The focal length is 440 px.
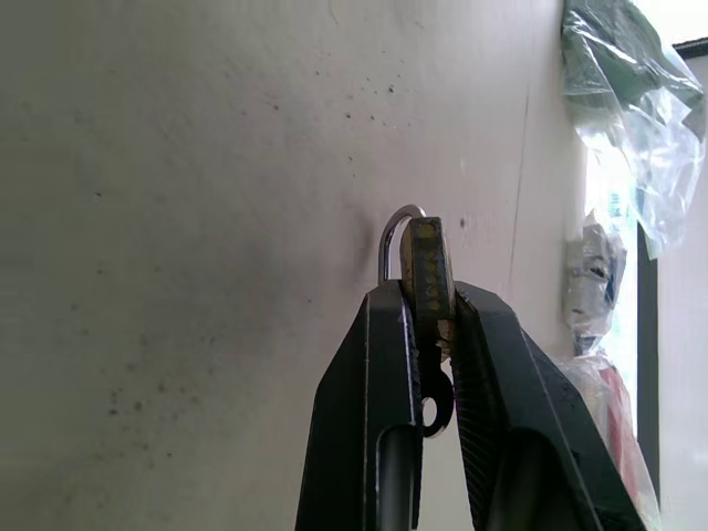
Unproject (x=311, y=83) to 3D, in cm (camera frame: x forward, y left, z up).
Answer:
(11.4, 1.0, 4.8)

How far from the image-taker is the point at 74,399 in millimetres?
66

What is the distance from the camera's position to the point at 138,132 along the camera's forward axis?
0.243 feet

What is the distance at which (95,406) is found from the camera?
68 mm

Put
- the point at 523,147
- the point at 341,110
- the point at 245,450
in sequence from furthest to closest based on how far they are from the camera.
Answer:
the point at 523,147, the point at 341,110, the point at 245,450

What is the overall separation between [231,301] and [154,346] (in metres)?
0.019

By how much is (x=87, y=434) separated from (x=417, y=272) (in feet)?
0.208

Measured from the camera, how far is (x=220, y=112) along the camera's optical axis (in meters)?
0.089

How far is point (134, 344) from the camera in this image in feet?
0.242

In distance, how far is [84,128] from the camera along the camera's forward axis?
0.067 m

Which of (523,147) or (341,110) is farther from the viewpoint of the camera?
(523,147)

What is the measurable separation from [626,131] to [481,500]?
18.82 inches

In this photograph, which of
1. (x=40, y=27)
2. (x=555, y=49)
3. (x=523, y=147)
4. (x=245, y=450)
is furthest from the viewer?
(x=555, y=49)

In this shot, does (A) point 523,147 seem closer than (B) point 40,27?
No

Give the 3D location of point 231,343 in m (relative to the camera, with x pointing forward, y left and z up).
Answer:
(0.091, 0.024, -0.016)

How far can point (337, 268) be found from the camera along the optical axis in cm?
12.3

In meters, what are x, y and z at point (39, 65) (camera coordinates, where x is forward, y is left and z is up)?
(0.061, 0.044, 0.028)

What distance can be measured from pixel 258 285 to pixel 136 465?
41 mm

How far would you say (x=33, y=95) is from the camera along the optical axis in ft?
0.199

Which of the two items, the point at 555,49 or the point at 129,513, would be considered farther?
the point at 555,49

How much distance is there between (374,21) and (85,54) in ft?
0.319

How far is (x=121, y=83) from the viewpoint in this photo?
0.071 meters

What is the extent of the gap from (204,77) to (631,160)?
19.88 inches
